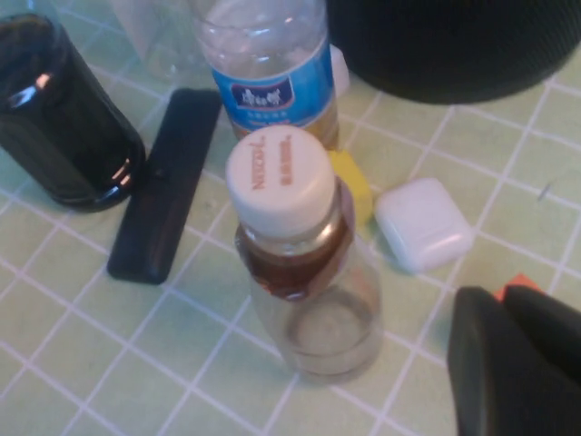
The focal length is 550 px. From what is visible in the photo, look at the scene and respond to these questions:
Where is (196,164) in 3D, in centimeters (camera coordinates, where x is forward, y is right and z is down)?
(44.0, -7.4, -5.2)

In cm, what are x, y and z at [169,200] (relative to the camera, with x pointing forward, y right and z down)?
(42.1, -9.1, -2.3)

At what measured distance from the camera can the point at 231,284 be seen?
385mm

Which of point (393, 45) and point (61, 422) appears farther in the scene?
point (393, 45)

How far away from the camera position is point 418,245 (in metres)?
0.36

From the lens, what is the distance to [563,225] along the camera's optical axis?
34.9 cm

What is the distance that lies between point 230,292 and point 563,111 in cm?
27.5

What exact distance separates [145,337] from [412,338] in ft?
0.58

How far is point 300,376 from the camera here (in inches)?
13.24

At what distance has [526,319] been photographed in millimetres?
100

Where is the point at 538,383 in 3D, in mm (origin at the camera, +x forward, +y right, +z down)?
(76, 34, 21)

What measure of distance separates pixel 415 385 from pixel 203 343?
13.6 centimetres

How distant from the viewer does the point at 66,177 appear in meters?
0.39

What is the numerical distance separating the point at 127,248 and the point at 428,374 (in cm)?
22.5

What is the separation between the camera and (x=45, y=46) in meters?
0.34

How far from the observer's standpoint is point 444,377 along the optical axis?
31.7cm

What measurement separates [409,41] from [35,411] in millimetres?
388

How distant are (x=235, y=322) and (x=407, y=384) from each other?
0.12 metres

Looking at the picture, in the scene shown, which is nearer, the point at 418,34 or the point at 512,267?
the point at 512,267

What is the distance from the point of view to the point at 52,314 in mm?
397

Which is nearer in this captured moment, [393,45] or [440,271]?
[440,271]
